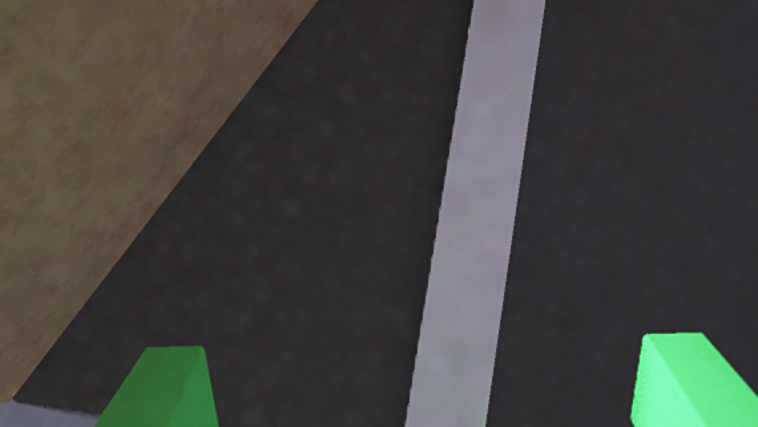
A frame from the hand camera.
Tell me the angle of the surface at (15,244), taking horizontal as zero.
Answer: 90 deg
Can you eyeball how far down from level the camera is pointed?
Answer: 78 deg
